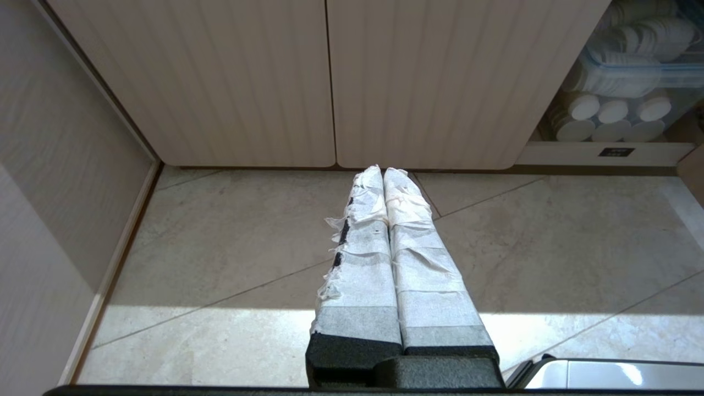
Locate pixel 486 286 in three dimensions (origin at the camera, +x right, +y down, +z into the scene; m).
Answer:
(0.282, 0.177, 0.753)

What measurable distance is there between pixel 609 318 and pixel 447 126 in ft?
1.656

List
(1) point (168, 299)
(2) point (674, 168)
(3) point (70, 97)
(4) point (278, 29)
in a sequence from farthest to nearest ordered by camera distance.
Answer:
(2) point (674, 168) > (1) point (168, 299) > (3) point (70, 97) > (4) point (278, 29)

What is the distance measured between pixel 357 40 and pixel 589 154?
24.72 inches

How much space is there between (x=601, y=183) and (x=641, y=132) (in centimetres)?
14.2

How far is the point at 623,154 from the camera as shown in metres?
0.834

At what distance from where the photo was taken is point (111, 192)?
2.474ft

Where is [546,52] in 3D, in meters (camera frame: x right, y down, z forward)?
(0.320, -0.247, 0.588)

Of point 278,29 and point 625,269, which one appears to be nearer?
point 278,29

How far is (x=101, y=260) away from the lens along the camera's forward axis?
28.44 inches

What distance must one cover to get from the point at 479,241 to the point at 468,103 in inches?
12.29

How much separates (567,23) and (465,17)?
0.158 m

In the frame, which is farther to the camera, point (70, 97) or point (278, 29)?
point (70, 97)

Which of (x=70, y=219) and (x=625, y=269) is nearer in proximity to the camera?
(x=70, y=219)

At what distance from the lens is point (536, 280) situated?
29.93 inches

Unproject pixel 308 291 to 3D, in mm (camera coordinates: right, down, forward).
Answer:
(-91, 186, 748)

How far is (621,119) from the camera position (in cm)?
79.3

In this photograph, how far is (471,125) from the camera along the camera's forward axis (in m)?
0.737

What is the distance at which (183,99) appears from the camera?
0.692 metres

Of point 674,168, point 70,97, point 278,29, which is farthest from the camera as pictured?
point 674,168

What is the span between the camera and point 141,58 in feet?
2.017

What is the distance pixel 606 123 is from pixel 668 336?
0.454 metres

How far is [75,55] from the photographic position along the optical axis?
0.639 metres
